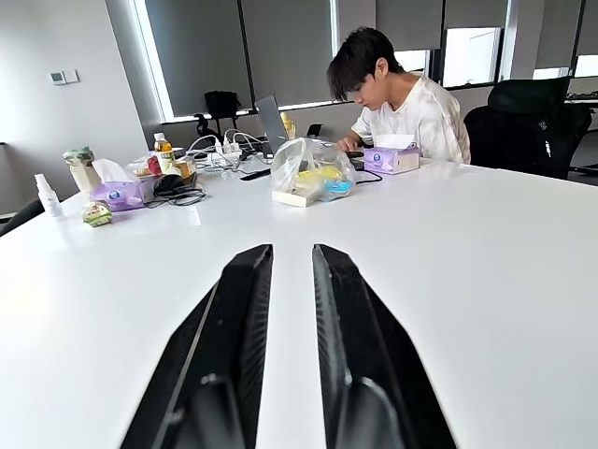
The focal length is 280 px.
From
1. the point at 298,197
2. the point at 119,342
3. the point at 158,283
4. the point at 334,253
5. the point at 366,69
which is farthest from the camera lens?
the point at 366,69

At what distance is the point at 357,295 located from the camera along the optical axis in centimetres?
6.7

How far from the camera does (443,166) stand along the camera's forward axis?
0.816 m

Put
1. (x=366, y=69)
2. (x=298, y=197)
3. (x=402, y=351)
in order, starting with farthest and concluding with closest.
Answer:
(x=366, y=69), (x=298, y=197), (x=402, y=351)

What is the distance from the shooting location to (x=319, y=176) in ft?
2.142

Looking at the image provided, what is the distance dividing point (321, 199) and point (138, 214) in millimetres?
441

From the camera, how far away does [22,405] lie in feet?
0.725

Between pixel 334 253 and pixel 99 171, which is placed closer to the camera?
pixel 334 253

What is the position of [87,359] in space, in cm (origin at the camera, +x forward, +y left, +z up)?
(26.3, 19.9, -11.1)

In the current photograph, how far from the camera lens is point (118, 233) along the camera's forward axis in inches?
22.61

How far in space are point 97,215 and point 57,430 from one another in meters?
0.537

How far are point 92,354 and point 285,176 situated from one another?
0.428 meters

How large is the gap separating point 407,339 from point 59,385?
306mm

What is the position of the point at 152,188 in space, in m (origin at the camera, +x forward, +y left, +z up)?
(0.804, 0.421, 0.149)

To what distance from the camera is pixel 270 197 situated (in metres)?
0.703

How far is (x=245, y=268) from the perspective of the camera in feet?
0.250

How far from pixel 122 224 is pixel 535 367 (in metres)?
0.721

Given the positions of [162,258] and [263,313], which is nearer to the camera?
[263,313]

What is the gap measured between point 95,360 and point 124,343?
0.026 metres

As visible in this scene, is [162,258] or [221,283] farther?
[162,258]

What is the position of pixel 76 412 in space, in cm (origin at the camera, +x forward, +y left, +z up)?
(21.3, 17.1, -13.1)

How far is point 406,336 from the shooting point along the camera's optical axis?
6.1 centimetres

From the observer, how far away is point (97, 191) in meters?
0.713
